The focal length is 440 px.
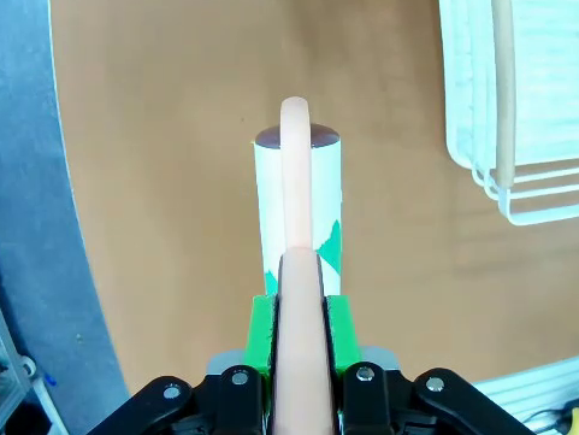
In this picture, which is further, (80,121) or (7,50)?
(7,50)

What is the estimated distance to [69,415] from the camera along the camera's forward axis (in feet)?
4.917

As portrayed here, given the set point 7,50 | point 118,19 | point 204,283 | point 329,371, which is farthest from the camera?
point 7,50

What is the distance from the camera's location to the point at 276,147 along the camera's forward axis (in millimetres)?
168

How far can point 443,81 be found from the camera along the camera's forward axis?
15.62 inches

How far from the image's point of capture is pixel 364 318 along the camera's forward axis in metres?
0.466

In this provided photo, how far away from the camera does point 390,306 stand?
46.3 centimetres

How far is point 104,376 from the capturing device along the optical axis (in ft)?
4.720

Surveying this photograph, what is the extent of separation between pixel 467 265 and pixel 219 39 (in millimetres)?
348

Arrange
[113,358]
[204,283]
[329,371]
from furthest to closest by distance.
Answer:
[113,358] > [204,283] > [329,371]

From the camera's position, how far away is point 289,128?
0.153 metres

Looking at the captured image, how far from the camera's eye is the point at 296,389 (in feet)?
0.330

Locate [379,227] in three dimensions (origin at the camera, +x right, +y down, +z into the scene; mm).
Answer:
(92, 10, 437)

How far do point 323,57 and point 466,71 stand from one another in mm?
136

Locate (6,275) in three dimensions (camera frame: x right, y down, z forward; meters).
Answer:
(-1.010, 0.212, 1.325)

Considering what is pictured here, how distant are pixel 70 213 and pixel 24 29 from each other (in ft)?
1.998

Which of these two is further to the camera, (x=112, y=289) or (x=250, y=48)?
(x=112, y=289)

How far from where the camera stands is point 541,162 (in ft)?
1.365

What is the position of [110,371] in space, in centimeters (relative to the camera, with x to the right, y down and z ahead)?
(-65.1, 56.2, 143.1)

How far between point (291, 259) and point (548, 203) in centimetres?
40.4

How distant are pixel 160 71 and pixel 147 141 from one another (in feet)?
0.230

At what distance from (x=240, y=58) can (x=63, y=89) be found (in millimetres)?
189

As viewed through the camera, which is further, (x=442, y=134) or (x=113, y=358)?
(x=113, y=358)
